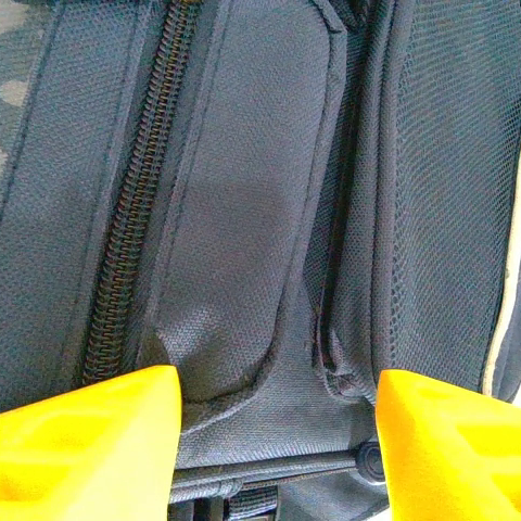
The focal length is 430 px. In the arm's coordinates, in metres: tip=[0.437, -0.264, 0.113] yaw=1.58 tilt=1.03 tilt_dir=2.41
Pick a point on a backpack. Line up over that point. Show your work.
Backpack: at (282, 200)
Going straight down, the gripper lands at: (250, 386)
Gap right in the picture ~ 0.001 m
Gap up in the picture ~ 0.045 m
Picture right, in the arm's axes = (cos(yaw), sin(yaw)) = (cos(1.58), sin(1.58)) = (-0.009, 1.000)
Picture up, in the arm's axes = (-sin(yaw), cos(yaw)) = (-1.000, -0.009)
Move = gap right * picture right + gap up * picture up = 0.001 * (-0.009, 1.000) + 0.045 * (-1.000, -0.009) = (-0.045, 0.001) m
New position = tip + move = (0.437, -0.264) + (-0.045, 0.001) = (0.392, -0.263) m
Distance to move = sqrt((-0.045)**2 + 0.001**2) = 0.045 m
Lined up to begin with (within 0.02 m)? 0.045 >= 0.02, so no
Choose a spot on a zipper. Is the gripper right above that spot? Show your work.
Zipper: at (118, 270)
Going straight down, the gripper lands at: (250, 386)
Gap right in the picture ~ -0.030 m
Gap up in the picture ~ 0.025 m
Picture right, in the arm's axes = (cos(yaw), sin(yaw)) = (cos(1.58), sin(1.58)) = (-0.009, 1.000)
Picture up, in the arm's axes = (-sin(yaw), cos(yaw)) = (-1.000, -0.009)
Move = gap right * picture right + gap up * picture up = -0.030 * (-0.009, 1.000) + 0.025 * (-1.000, -0.009) = (-0.025, -0.030) m
New position = tip + move = (0.437, -0.264) + (-0.025, -0.030) = (0.412, -0.294) m
Distance to move = sqrt((-0.025)**2 + (-0.030)**2) = 0.039 m
Lined up (within 0.02 m)? 0.039 >= 0.02, so no
